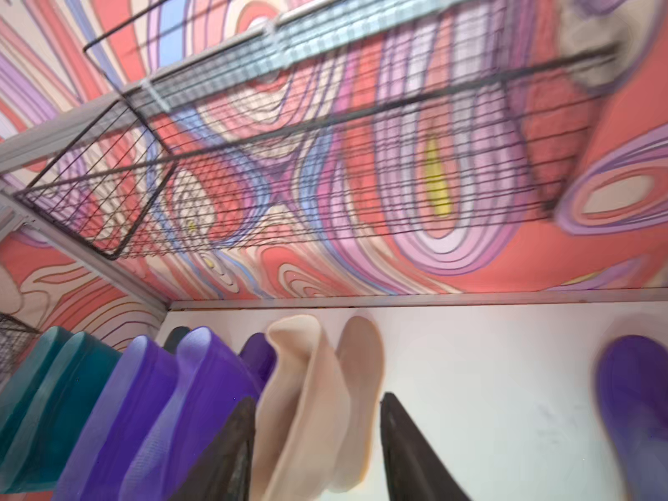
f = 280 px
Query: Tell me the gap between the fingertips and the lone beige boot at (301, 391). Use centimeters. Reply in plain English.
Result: It measures 17.8 cm.
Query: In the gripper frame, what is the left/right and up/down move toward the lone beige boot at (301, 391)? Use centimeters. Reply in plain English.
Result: Move 1.9 cm left and 13.6 cm down.
